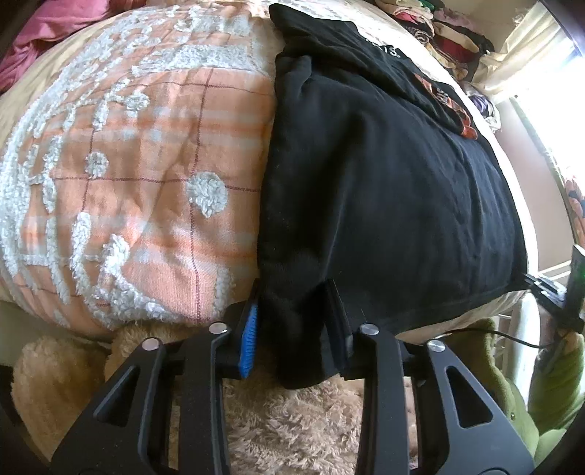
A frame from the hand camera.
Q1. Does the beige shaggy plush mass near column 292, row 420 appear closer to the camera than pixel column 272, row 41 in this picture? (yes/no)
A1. Yes

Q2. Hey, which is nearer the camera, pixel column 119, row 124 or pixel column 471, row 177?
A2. Pixel column 119, row 124

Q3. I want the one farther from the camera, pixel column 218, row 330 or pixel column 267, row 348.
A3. Pixel column 267, row 348

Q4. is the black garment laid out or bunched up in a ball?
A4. it's laid out mostly flat, with some wrinkles.

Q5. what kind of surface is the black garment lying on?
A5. it's lying on a bed with a peach, patterned, crinkly cover.

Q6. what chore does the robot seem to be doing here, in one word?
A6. folding

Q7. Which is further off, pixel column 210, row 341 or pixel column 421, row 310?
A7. Pixel column 421, row 310

